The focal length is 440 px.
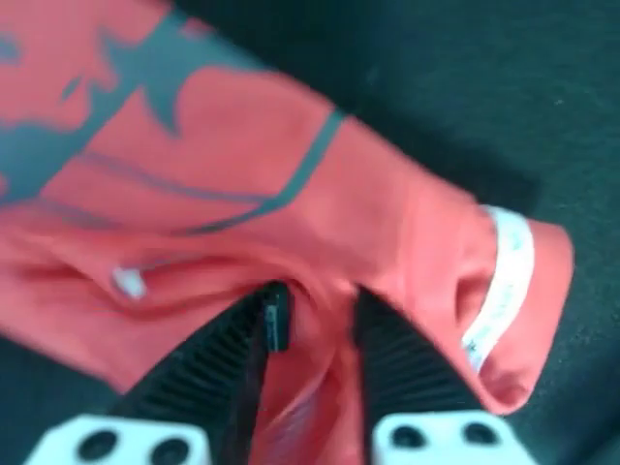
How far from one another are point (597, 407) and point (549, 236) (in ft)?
0.296

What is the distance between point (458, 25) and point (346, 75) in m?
0.037

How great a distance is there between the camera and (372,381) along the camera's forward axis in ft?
0.305

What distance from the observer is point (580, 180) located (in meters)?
0.148

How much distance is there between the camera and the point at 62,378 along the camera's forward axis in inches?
6.25

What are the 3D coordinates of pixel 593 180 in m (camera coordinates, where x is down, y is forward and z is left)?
(-0.018, 0.148, -0.093)

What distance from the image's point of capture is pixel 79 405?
160mm

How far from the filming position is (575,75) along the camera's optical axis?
0.138 metres

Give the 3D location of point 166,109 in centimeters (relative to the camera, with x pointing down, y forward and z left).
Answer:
(-3.5, 12.6, 4.4)

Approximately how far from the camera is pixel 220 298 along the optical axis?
0.133 meters

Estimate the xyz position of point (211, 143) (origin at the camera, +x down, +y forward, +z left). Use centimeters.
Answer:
(-2.6, 12.7, 3.1)

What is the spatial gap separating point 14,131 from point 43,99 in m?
0.013

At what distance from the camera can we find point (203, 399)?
0.087 m

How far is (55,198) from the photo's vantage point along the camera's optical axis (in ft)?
0.426

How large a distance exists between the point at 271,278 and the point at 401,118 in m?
0.065

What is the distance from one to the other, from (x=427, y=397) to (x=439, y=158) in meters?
0.081

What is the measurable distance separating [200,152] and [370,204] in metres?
0.052

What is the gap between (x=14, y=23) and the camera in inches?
4.54
